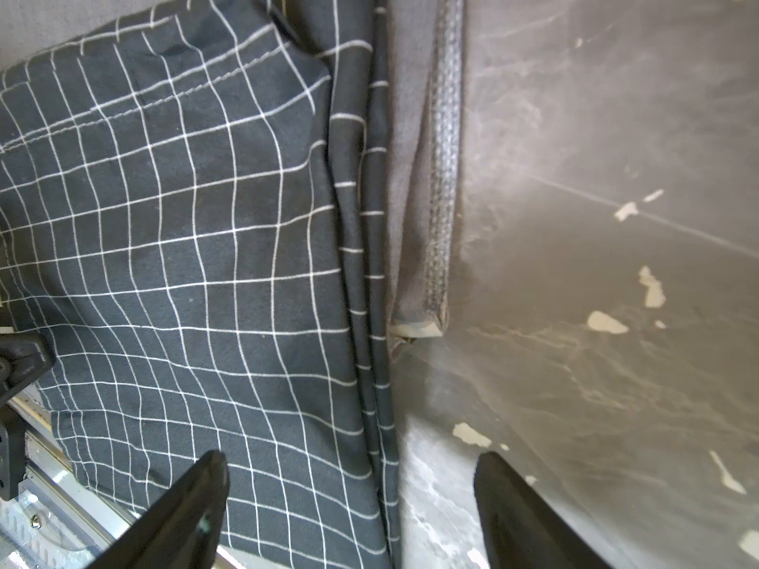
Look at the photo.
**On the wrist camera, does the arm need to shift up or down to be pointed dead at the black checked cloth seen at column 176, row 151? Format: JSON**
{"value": "up"}

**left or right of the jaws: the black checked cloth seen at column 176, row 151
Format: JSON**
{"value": "left"}

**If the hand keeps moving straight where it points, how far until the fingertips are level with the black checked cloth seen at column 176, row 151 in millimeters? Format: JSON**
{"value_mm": 63}

